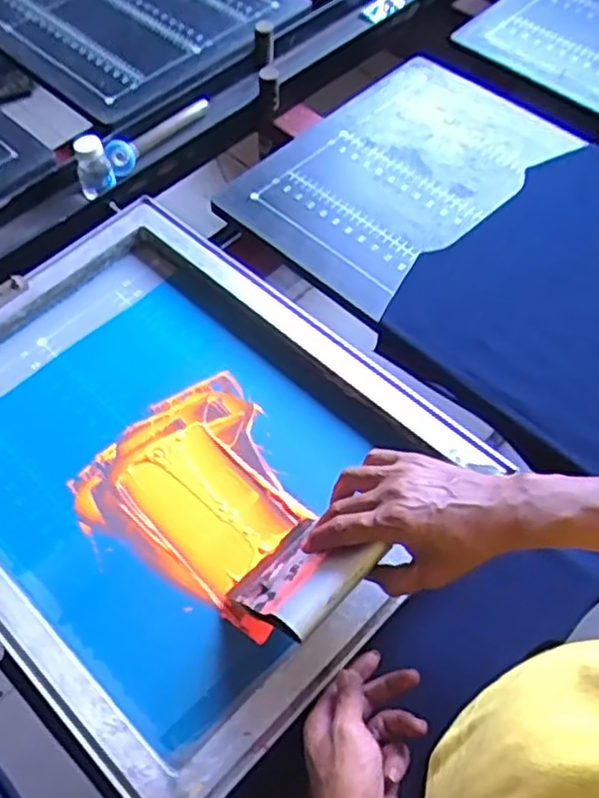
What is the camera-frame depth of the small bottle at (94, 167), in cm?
83.1
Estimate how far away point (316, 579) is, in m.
0.542
